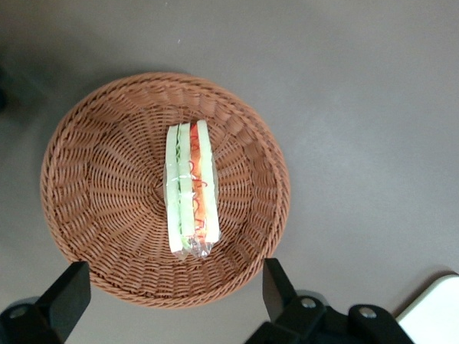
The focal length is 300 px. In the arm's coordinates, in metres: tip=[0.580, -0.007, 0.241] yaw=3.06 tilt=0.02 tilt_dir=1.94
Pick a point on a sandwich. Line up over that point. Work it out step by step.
Sandwich: at (191, 191)
Where the gripper would land: (204, 181)
Gap right in the picture ≈ -0.014 m
Gap up in the picture ≈ -0.008 m
Picture right, in the arm's axes = (cos(yaw), sin(yaw)) = (cos(3.06), sin(3.06)) = (-0.997, 0.082)
Picture up, in the arm's axes = (-sin(yaw), cos(yaw)) = (-0.082, -0.997)
Move = gap right × picture right + gap up × picture up = -0.014 × (-0.997, 0.082) + (-0.008) × (-0.082, -0.997) = (0.015, 0.007) m
Goal = tip + move = (0.580, -0.007) + (0.015, 0.007) = (0.595, 0.000) m
Distance to move = √(0.015² + 0.007²) = 0.017 m
Lined up to begin with (within 0.02 m)? 0.017 < 0.02, so yes
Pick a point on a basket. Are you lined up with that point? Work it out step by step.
Basket: at (93, 198)
Where the gripper would land: (204, 181)
Gap right in the picture ≈ -0.144 m
Gap up in the picture ≈ -0.031 m
Picture right, in the arm's axes = (cos(yaw), sin(yaw)) = (cos(3.06), sin(3.06)) = (-0.997, 0.082)
Picture up, in the arm's axes = (-sin(yaw), cos(yaw)) = (-0.082, -0.997)
Move = gap right × picture right + gap up × picture up = -0.144 × (-0.997, 0.082) + (-0.031) × (-0.082, -0.997) = (0.146, 0.019) m
Goal = tip + move = (0.580, -0.007) + (0.146, 0.019) = (0.726, 0.012) m
Distance to move = √(0.146² + 0.019²) = 0.147 m
Lined up (within 0.02 m)? 0.147 ≥ 0.02, so no
